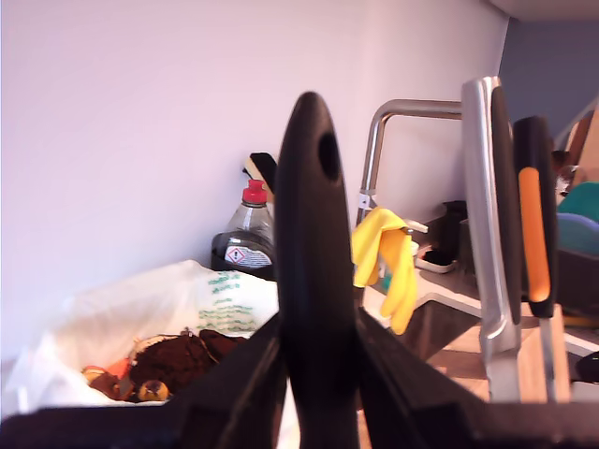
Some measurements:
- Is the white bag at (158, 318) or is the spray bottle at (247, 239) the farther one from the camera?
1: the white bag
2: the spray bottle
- 2
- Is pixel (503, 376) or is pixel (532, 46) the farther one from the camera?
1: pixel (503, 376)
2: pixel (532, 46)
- 2
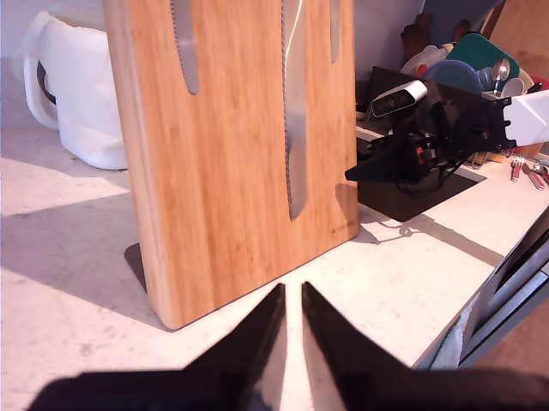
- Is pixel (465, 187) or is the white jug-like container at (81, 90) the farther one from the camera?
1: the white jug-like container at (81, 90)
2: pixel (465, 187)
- 2
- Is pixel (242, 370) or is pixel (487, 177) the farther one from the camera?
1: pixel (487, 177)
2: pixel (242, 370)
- 1
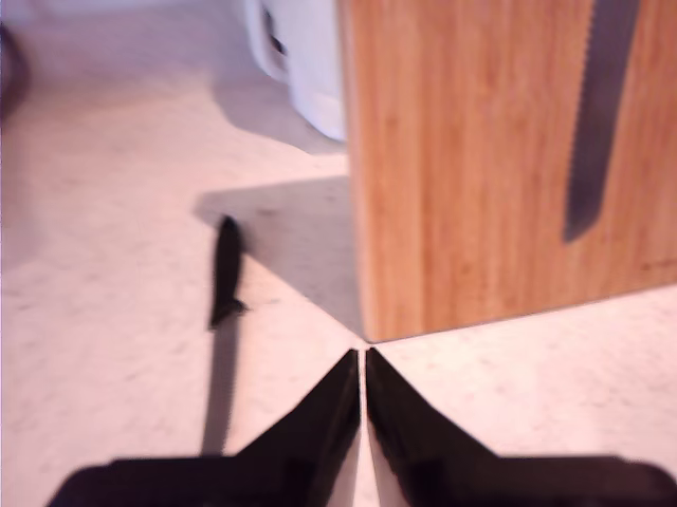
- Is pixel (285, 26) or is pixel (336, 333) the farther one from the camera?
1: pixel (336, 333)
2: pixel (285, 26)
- 2
